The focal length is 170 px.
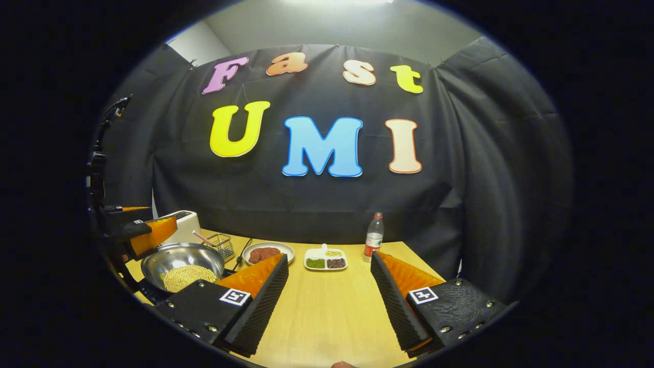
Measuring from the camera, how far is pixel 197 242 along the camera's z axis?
0.514 meters

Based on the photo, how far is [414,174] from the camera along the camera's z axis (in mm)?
699

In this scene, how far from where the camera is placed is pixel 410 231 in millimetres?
726

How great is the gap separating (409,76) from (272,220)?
1165mm

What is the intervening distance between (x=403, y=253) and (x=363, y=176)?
43.7cm

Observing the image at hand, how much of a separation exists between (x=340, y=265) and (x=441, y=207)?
59.0 cm

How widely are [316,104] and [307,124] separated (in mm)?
124

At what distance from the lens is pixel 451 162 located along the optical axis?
64.0 centimetres

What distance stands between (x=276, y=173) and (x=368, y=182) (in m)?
0.407

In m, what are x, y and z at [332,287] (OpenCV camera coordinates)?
(0.013, 0.356, 0.429)

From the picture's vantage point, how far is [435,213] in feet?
2.309

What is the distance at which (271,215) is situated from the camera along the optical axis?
709mm

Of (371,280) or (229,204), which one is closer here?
(371,280)

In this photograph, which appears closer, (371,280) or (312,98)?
(371,280)

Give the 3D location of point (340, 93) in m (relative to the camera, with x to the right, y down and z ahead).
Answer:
(0.056, -0.507, 0.660)

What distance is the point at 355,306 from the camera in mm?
337

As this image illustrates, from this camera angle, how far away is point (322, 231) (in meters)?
0.724

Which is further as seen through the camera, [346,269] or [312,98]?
[312,98]

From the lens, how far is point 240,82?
61.5cm

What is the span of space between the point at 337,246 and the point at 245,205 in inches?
18.79

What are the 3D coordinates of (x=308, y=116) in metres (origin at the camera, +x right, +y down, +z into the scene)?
(-0.089, -0.360, 0.665)
